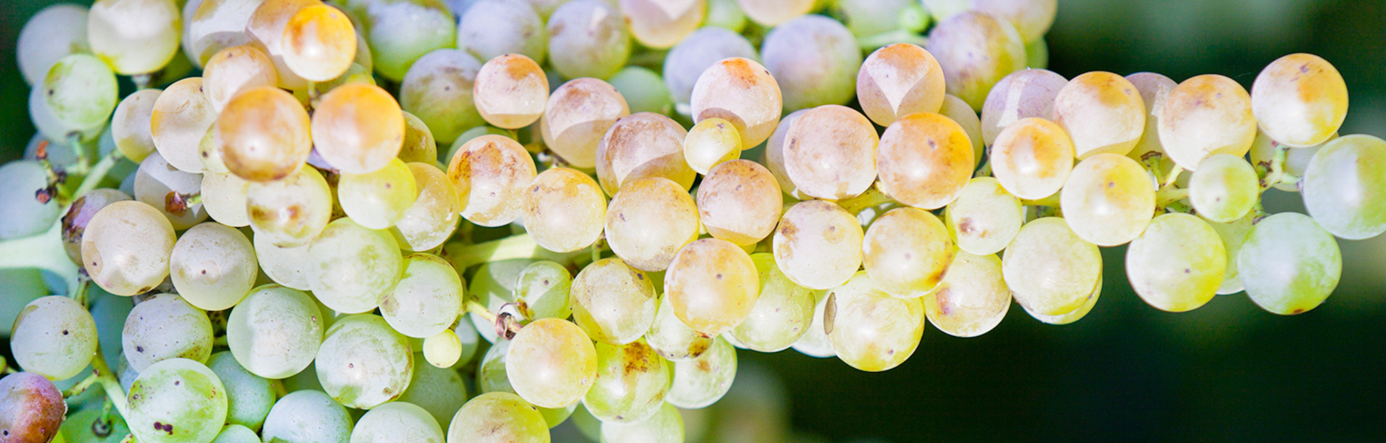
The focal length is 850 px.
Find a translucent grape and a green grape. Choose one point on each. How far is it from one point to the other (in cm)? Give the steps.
Translucent grape: at (1206, 120), depth ≈ 12.1 cm
Green grape: at (1289, 263), depth ≈ 11.9 cm
Gap in the image plane ≈ 2.3 cm
Depth gap = 12.1 - 11.9 = 0.2 cm
Distance = √(gap in the image plane² + depth gap²) = √(2.3² + 0.2²) = 2.3 cm
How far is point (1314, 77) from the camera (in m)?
0.12
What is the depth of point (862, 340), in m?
0.13
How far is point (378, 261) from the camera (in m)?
0.13
